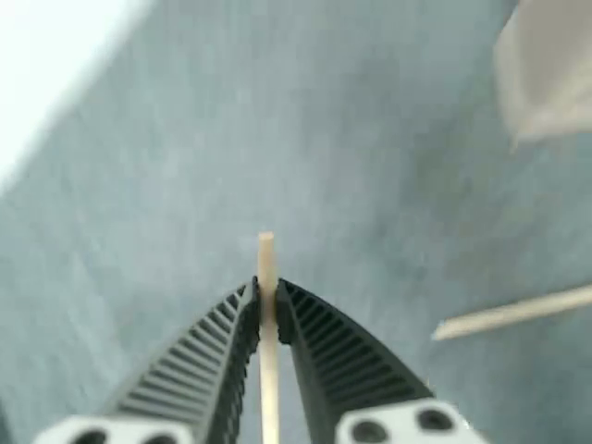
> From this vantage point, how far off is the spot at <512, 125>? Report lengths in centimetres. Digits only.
26.5
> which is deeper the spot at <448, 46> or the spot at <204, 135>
spot at <204, 135>
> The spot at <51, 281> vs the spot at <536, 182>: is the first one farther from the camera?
yes
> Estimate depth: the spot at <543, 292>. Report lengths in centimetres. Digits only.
25.7
